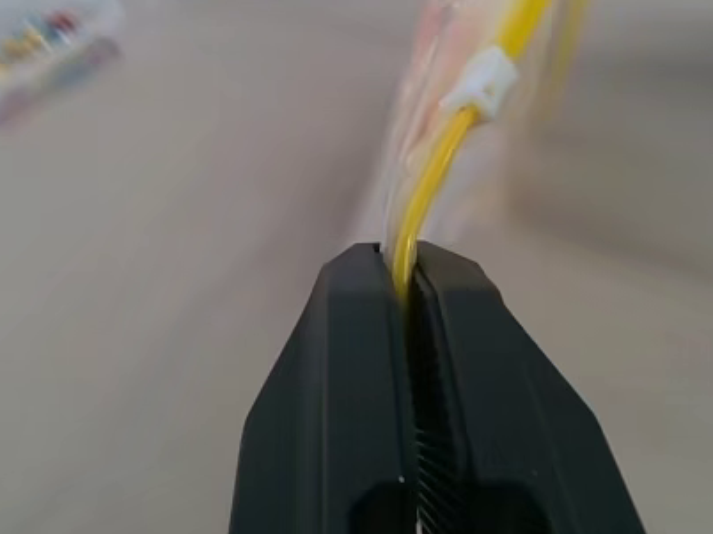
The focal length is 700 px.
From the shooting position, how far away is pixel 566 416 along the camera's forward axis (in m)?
0.067

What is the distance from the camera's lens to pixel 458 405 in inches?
2.62

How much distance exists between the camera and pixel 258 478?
6.2 cm

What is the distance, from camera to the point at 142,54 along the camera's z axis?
0.373m

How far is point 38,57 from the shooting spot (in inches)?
13.73

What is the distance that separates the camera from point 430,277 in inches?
3.21

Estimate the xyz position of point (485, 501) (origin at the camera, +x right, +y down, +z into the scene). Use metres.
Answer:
(0.011, 0.020, 0.062)

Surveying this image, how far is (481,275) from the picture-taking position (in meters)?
0.082

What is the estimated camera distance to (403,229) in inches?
3.40

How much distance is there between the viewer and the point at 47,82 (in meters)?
0.355
